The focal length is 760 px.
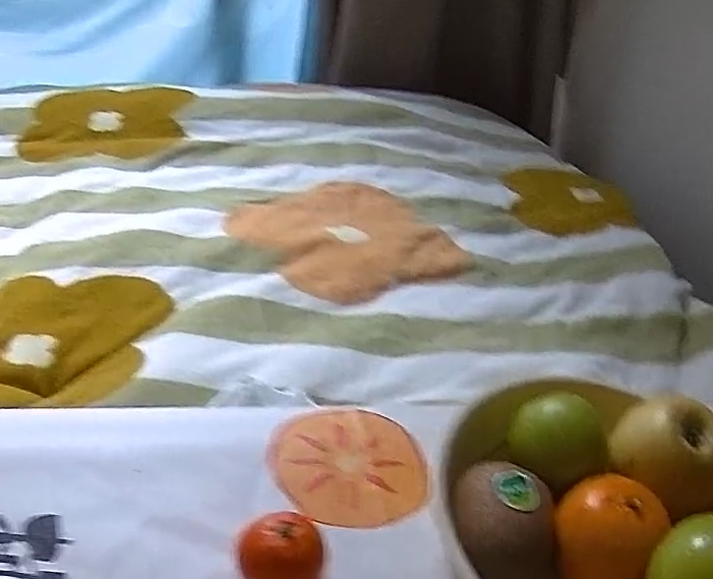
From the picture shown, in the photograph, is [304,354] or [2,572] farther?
[304,354]

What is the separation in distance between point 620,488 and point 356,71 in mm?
1307

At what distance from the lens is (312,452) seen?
0.383 meters

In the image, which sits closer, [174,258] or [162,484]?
[162,484]

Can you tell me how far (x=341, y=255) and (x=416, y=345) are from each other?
0.165 m

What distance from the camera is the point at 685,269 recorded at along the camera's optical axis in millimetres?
1218

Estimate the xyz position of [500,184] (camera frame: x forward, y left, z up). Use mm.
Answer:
(1149, -225, 164)

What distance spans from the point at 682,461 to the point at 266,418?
0.219m

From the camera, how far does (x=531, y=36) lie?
1.504m

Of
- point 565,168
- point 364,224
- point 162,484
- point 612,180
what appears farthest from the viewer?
point 612,180

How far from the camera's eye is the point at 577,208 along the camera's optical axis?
3.579 feet

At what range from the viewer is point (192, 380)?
66.2cm

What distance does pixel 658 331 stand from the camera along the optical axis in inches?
33.76

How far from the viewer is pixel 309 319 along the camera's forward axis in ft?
2.577

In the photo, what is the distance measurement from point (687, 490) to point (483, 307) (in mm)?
533

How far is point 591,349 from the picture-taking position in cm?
82.1

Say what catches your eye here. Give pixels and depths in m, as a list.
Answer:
- white cloth (123, 467): 0.354 m
- flowered quilt (82, 243): 0.849 m

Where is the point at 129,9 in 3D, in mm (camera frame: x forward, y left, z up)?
(1455, 432, 596)
